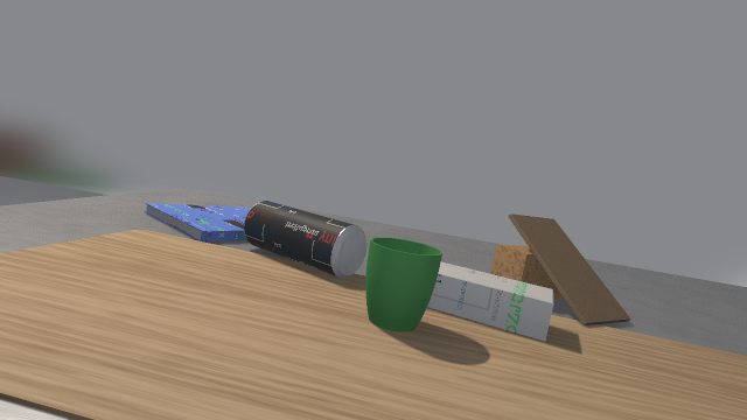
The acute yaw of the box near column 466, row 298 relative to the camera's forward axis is 68°.
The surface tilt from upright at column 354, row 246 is 0°.
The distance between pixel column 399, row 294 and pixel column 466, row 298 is 0.088 m.
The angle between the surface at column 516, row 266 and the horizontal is 90°.
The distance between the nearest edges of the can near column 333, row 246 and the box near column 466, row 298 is 0.053 m.
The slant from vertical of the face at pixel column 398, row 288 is 6°.
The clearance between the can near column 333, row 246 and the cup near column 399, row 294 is 0.067 m.
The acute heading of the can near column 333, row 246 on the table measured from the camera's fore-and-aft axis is 56°.
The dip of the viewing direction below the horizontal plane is 6°.
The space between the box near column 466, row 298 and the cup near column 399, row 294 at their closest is 0.031 m.
